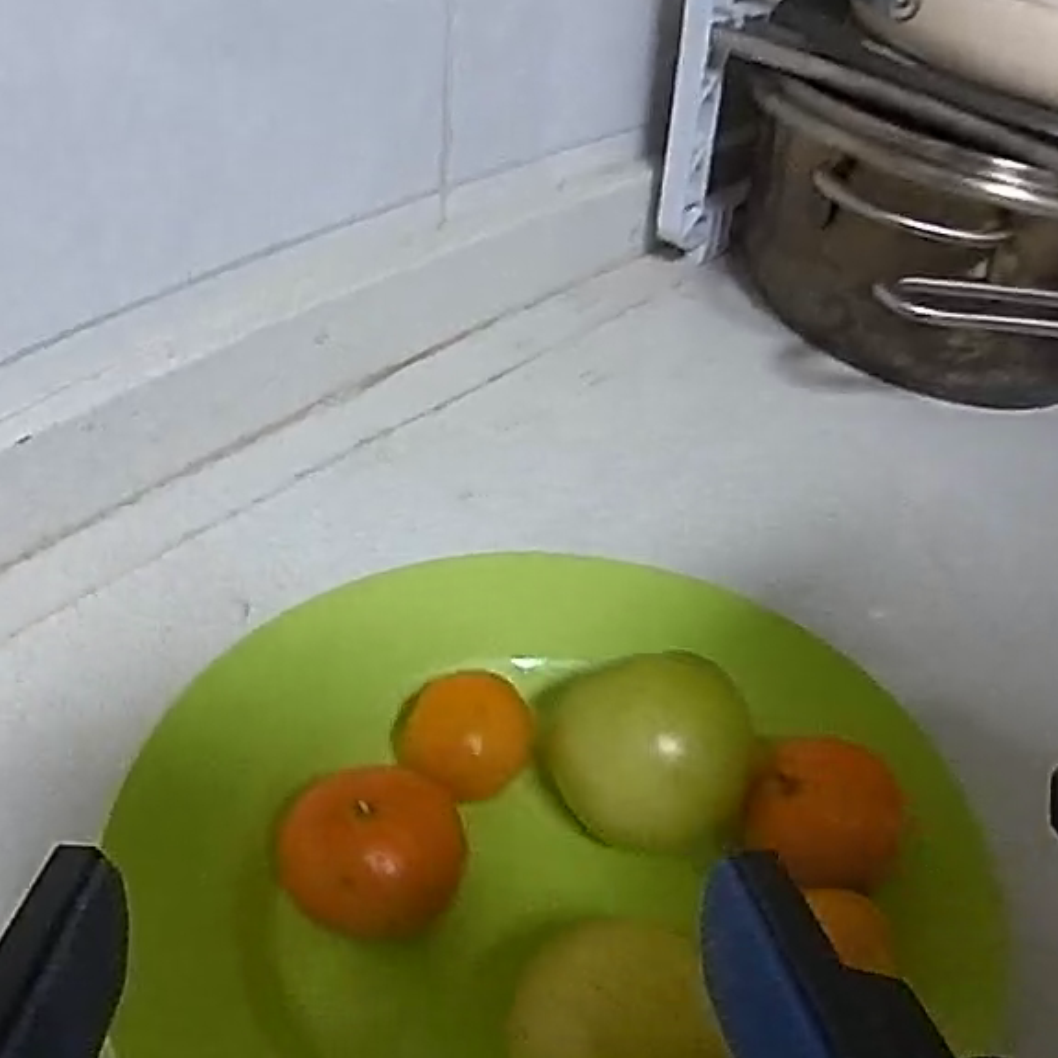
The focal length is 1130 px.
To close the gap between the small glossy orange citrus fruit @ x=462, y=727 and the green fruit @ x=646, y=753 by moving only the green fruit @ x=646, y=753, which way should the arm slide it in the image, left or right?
left
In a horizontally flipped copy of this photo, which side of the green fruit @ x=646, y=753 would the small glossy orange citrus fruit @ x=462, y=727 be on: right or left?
right
